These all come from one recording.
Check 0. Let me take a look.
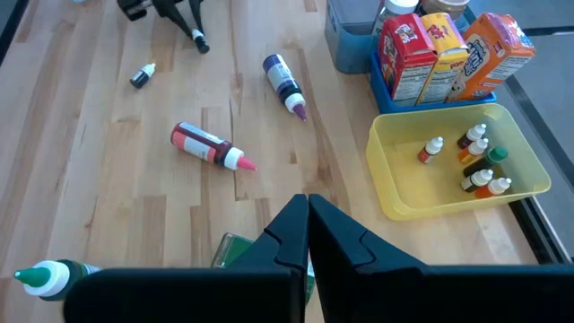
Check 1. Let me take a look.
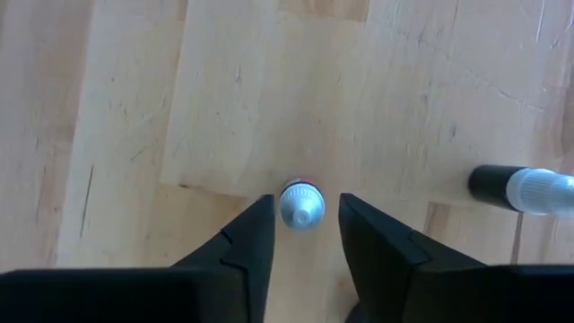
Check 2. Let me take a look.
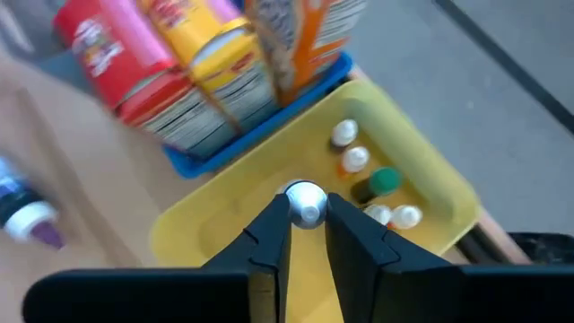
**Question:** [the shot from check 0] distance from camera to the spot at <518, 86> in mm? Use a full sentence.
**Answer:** The estimated depth of the spot at <518, 86> from the camera is 1680 mm.

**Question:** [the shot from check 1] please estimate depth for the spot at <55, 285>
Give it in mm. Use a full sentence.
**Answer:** Along the camera's viewing axis, the spot at <55, 285> is 34 mm out.

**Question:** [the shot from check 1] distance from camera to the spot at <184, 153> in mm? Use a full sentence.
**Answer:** Relative to the camera, the spot at <184, 153> sits at a depth of 140 mm.

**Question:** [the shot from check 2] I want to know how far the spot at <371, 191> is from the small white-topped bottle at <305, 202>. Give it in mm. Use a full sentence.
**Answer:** The spot at <371, 191> and the small white-topped bottle at <305, 202> sit about 125 mm from each other.

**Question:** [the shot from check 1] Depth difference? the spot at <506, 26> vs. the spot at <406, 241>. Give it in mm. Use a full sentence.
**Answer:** With the spot at <406, 241> set to zero depth, the spot at <506, 26> sits at 67 mm.

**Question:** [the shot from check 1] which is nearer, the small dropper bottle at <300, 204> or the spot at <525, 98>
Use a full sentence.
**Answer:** The nearer to the camera, of the small dropper bottle at <300, 204> and the spot at <525, 98>, is the small dropper bottle at <300, 204>.

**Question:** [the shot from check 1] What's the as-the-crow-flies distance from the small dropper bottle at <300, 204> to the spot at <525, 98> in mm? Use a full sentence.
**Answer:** The Euclidean distance from the small dropper bottle at <300, 204> to the spot at <525, 98> measures 121 mm.

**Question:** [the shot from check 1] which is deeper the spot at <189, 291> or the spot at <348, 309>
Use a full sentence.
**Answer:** Between the spot at <348, 309> and the spot at <189, 291>, the one that lies farther from the camera is the spot at <348, 309>.

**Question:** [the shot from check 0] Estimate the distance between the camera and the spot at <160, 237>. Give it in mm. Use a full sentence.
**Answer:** The spot at <160, 237> appears at a camera distance of 349 mm.

